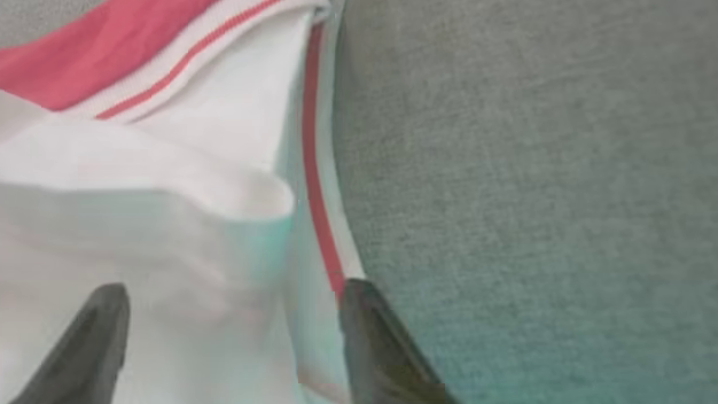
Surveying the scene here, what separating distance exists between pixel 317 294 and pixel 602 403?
0.184 ft

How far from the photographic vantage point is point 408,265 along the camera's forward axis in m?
0.131

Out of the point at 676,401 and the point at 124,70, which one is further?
the point at 124,70

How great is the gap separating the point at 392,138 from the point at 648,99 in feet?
0.180

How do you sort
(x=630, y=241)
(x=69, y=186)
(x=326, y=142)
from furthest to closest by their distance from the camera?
1. (x=326, y=142)
2. (x=630, y=241)
3. (x=69, y=186)

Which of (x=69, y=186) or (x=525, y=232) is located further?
(x=525, y=232)

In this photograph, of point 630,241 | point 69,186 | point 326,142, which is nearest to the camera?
point 69,186

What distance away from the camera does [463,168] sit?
14.1cm

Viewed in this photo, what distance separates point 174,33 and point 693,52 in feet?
0.412

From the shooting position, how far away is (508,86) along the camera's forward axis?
151 mm

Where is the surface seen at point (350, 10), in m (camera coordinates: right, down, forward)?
(-0.003, -0.056, 0.177)

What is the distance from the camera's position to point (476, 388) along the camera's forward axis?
115 millimetres

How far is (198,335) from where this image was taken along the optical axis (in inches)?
4.47

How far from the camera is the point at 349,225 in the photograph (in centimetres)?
13.9

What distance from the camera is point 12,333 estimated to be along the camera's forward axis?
125 millimetres

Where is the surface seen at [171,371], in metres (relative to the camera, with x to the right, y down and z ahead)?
(-0.039, 0.036, 0.113)

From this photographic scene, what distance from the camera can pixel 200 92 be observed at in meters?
0.147

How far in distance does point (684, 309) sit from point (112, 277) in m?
0.111

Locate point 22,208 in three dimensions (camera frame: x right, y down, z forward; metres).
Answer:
(-0.069, 0.001, 0.106)

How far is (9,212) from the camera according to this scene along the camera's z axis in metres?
0.107

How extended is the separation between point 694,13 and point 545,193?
58 millimetres

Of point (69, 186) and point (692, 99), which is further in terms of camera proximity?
point (692, 99)

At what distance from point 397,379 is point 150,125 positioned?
0.328 ft
